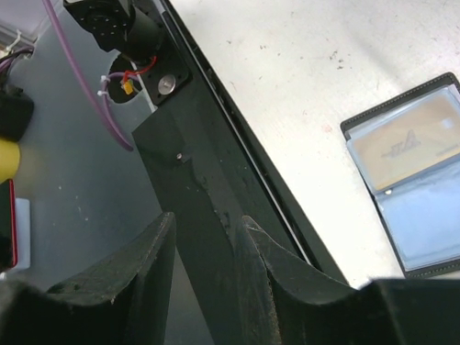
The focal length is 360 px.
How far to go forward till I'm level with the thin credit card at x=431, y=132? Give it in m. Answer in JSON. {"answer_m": 0.145}
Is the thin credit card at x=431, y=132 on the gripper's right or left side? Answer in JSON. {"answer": "right"}
